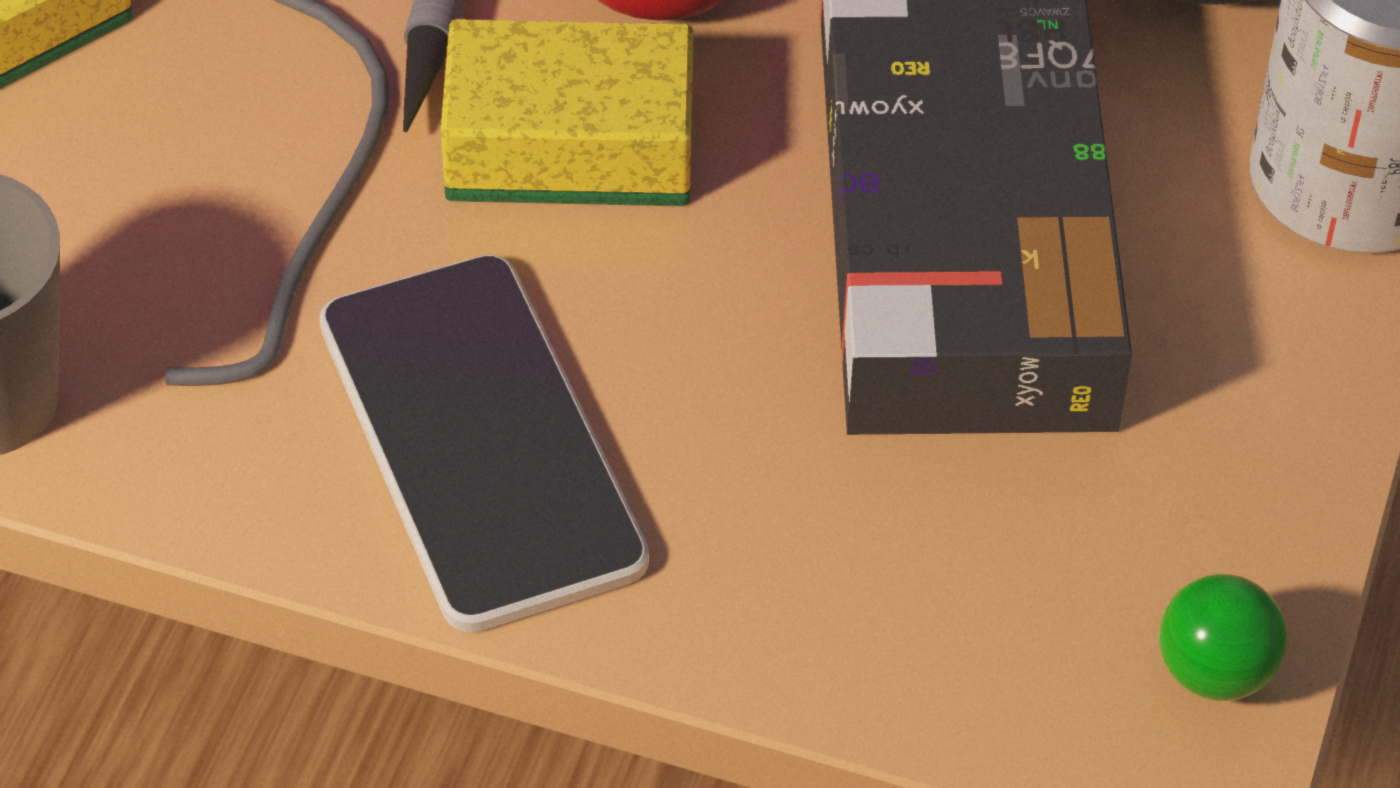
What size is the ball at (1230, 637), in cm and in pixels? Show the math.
True size ≈ 3.9 cm
Edge pixels: (1159, 637), (1286, 637)
Apparent size = 1286 - 1159 = 127 px
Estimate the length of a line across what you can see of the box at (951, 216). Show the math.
True size ≈ 9.4 cm
Edge pixels: (833, 224), (1112, 206)
Apparent size = sqrt((1112 - 833)^2 + (224 - 206)^2) = 280 px
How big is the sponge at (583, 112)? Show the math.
True size ≈ 8.6 cm
Edge pixels: (442, 110), (691, 115)
Apparent size = sqrt((691 - 442)^2 + (115 - 110)^2) = 249 px
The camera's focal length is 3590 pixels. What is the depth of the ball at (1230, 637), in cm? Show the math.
Distance = focal length * true size / apparent size = 3590 * 3.9 / 127 = 110.2 cm
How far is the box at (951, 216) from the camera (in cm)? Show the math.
Distance = focal length * true size / apparent size = 3590 * 9.4 / 280 = 120.5 cm
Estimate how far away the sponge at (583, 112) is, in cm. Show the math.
Distance = focal length * true size / apparent size = 3590 * 8.6 / 249 = 124.0 cm
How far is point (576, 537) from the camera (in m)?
1.161
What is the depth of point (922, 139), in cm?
122.5
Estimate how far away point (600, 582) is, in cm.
115.2
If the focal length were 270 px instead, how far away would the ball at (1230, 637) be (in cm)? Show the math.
Distance = focal length * true size / apparent size = 270 * 3.9 / 127 = 8.3 cm
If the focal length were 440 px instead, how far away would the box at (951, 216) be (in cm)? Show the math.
Distance = focal length * true size / apparent size = 440 * 9.4 / 280 = 14.8 cm
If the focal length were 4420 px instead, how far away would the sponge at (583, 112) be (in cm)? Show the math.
Distance = focal length * true size / apparent size = 4420 * 8.6 / 249 = 152.7 cm
